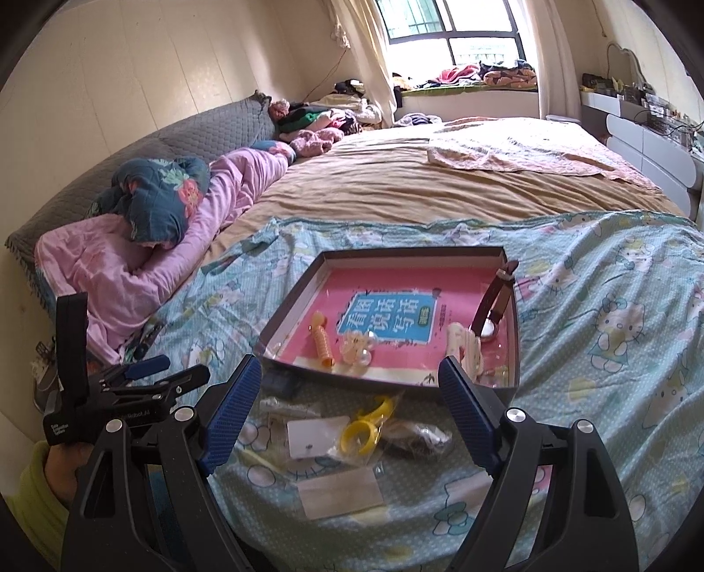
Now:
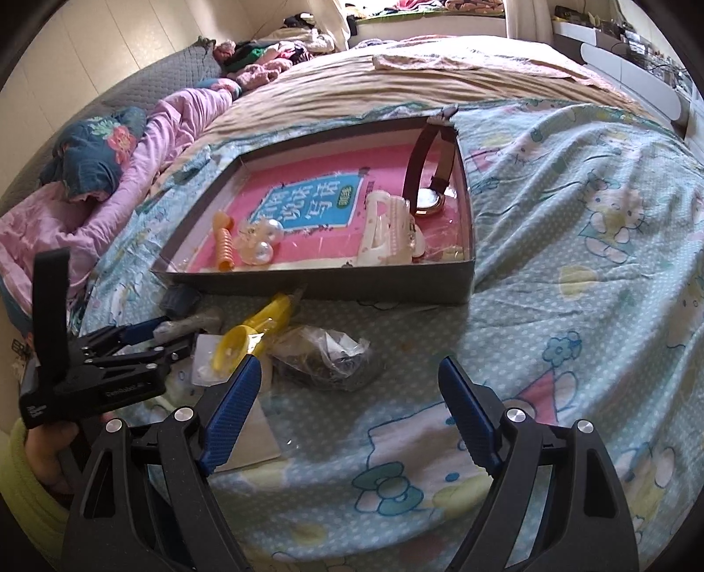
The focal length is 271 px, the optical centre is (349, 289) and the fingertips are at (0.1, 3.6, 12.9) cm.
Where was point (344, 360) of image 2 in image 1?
[440, 444]
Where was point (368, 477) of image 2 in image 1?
[444, 512]
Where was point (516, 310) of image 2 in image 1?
[538, 411]
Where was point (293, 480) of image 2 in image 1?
[395, 517]
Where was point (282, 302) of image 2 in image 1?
[389, 403]
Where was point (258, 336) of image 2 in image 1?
[378, 430]
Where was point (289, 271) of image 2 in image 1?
[391, 382]
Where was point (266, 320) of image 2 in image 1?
[380, 417]
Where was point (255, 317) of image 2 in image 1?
[371, 414]
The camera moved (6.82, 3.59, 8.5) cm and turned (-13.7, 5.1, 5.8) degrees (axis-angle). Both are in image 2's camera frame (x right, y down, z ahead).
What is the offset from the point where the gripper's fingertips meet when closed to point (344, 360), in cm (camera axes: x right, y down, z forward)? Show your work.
In image 1: (440, 444)
Lens distortion: too large to triangulate
Depth by eye ≈ 13.0 cm
Right of the camera = (x − centre x) × depth ÷ focal length = (344 − 349) × 13.0 ÷ 271 = -0.2 cm
Down from the camera = (y − centre y) × depth ÷ focal length = (360 − 289) × 13.0 ÷ 271 = 3.4 cm
Offset = (right, down, depth) − fingertips = (-0.2, 3.4, 13.0) − (0.1, 3.6, 12.9) = (-0.3, -0.2, 0.1) cm
Would the fingertips close on that exact spot? yes
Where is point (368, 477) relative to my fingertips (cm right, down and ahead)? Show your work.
In image 1: (444, 512)
Lens distortion: too large to triangulate
Depth by eye ≈ 11.3 cm
Right of the camera ≈ 1.0 cm
Down from the camera ≈ 9.5 cm
Offset = (right, down, depth) − fingertips = (1.0, 9.5, 11.3) − (0.1, 3.6, 12.9) = (0.9, 5.9, -1.6) cm
Would the fingertips close on that exact spot? no
